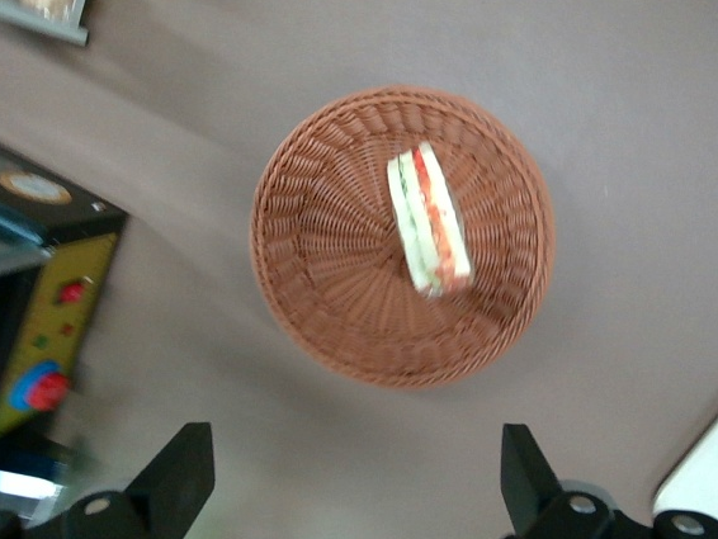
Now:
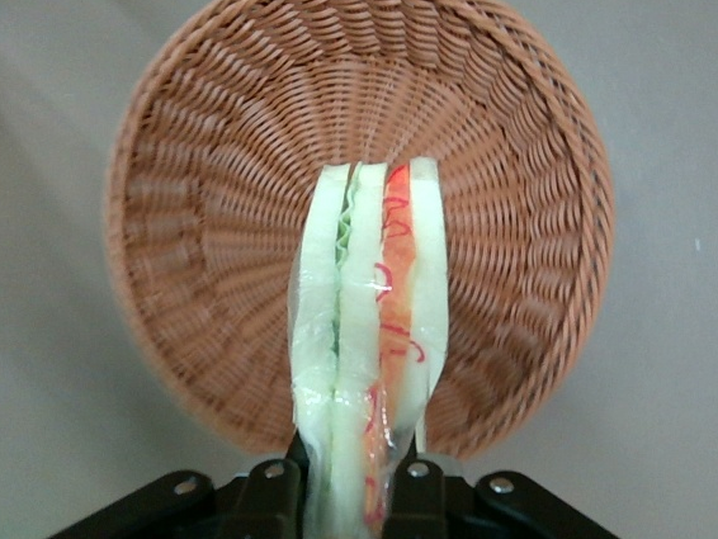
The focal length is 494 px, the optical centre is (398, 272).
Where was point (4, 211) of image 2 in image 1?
[176, 288]
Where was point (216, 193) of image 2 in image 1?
[311, 241]
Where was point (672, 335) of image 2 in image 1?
[605, 247]
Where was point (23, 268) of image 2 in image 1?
[197, 320]
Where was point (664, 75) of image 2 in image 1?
[558, 99]
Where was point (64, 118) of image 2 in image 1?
[199, 221]
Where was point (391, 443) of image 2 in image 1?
moved
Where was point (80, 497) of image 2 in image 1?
[273, 451]
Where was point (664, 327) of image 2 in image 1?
[599, 244]
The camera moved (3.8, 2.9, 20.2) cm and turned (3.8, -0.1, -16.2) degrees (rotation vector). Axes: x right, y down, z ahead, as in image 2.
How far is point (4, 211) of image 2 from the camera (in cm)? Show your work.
Same point in image 1: (176, 288)
Lens distortion: small
With the camera's turn undone = (176, 288) rotated by (-3.8, 0.1, 16.2) degrees = (177, 258)
Parallax in x = 177 - 4 = 173 px
Pixels from centre = 177 - 398 = -221 px
Depth = (focal length * move right - pixels from centre * move ahead) / parallax = (494 * 3.8 - (-221) * 20.2) / 173 = (1877.2 - (-4464.2)) / 173 = 6341.4 / 173 = 36.7 cm
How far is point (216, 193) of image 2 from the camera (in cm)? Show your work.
Same point in image 1: (311, 241)
Lens distortion: small
With the camera's turn undone = (311, 241) rotated by (-3.8, 0.1, 16.2) degrees = (320, 251)
Parallax in x = 320 - 216 = 104 px
Pixels from centre = 320 - 398 = -78 px
Depth = (focal length * move right - pixels from centre * move ahead) / parallax = (494 * 3.8 - (-78) * 20.2) / 104 = (1877.2 - (-1575.6)) / 104 = 3452.8 / 104 = 33.2 cm
